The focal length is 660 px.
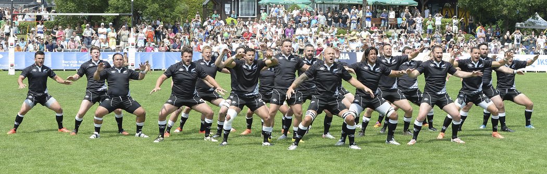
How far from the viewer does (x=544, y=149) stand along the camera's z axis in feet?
44.3

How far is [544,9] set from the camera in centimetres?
5697

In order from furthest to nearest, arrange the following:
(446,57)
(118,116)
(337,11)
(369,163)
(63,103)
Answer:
(337,11), (446,57), (63,103), (118,116), (369,163)

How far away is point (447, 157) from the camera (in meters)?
12.7

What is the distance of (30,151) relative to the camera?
13406 mm

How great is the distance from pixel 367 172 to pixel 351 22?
41587 millimetres

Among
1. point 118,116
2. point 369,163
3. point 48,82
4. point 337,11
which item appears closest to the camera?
point 369,163

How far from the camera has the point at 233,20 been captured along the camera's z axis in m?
51.7

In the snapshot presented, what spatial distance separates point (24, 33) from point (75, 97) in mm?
36828

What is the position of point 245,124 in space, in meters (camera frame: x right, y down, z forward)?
(-0.76, 1.02, 18.03)

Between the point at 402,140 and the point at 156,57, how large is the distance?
88.9 feet

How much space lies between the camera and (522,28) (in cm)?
5584

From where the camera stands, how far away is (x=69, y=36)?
142ft

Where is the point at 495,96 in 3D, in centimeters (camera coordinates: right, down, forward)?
(548, 23, 1636)

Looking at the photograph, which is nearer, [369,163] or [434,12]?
[369,163]

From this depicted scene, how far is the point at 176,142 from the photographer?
14578 mm

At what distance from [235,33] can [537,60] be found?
20.0 metres

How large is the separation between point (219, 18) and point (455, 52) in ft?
116

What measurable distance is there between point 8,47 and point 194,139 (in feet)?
95.5

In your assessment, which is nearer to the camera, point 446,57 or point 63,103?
point 63,103

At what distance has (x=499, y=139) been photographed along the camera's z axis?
1508 centimetres

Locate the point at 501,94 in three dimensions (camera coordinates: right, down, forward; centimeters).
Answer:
(590, 20, 1711)

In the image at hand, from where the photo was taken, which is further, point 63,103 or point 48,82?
point 48,82
